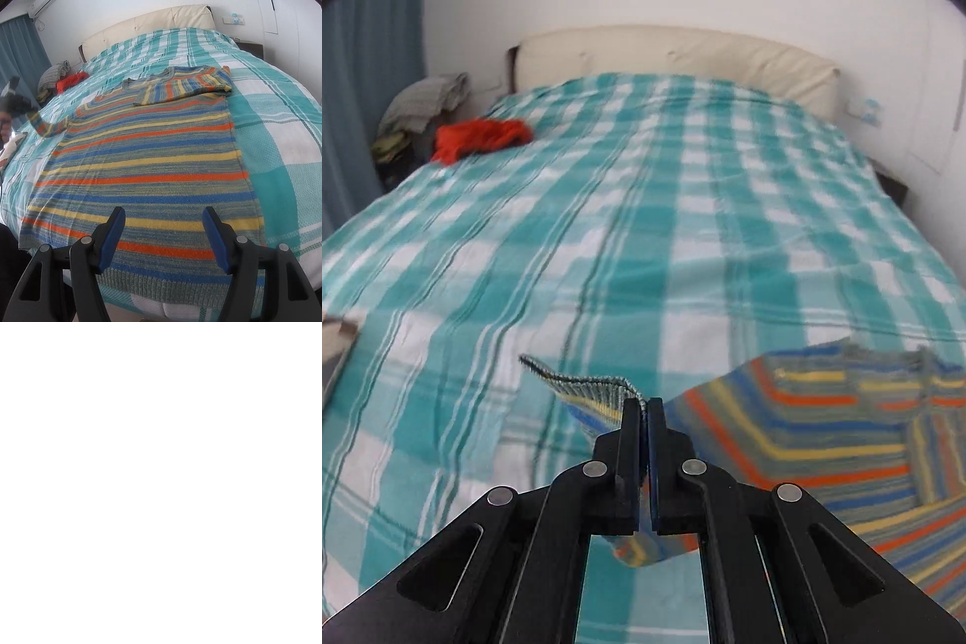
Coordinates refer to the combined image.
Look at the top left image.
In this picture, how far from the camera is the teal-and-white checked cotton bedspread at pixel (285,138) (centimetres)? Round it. Around 16 centimetres.
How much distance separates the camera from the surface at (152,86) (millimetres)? I'd estimate 371 millimetres.
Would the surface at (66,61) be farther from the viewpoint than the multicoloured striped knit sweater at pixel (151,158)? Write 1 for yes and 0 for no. 1
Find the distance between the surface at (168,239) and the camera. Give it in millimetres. 124 millimetres.
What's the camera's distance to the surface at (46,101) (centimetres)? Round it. Roughly 170 centimetres from the viewpoint.
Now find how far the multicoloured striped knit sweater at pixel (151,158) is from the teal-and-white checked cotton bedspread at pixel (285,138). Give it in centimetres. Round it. Roughly 19 centimetres in a straight line.
